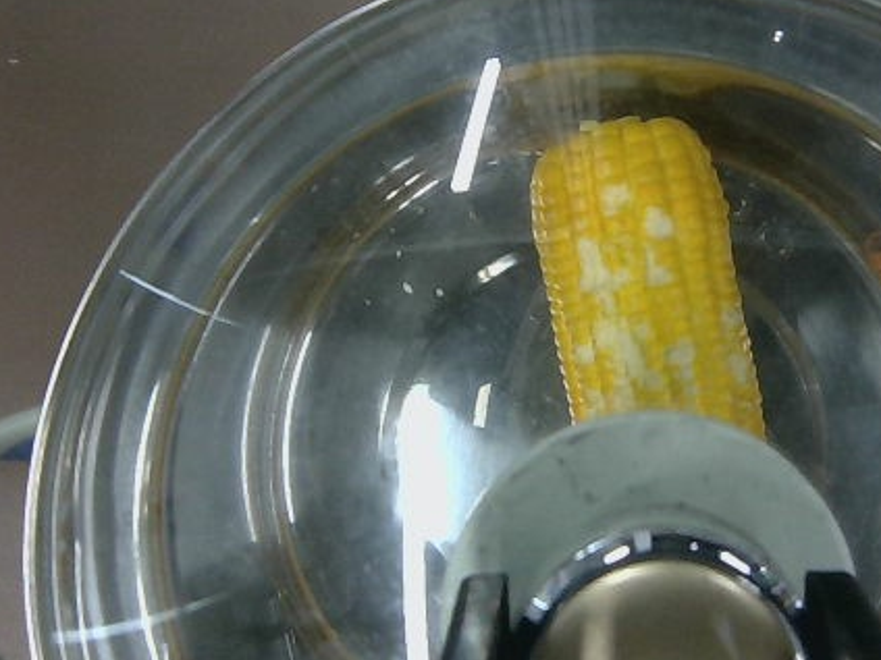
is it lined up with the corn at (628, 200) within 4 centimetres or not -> No
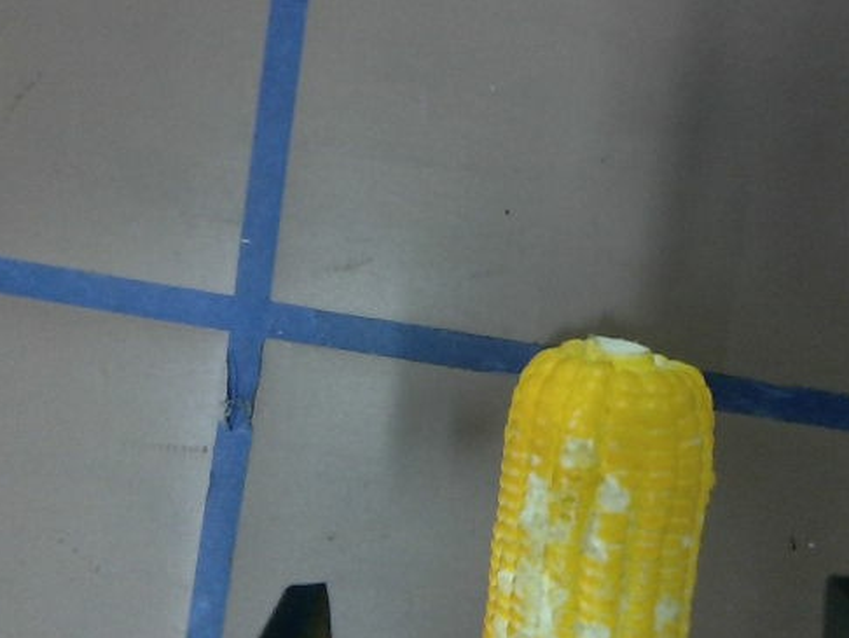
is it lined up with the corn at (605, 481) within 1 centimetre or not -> No
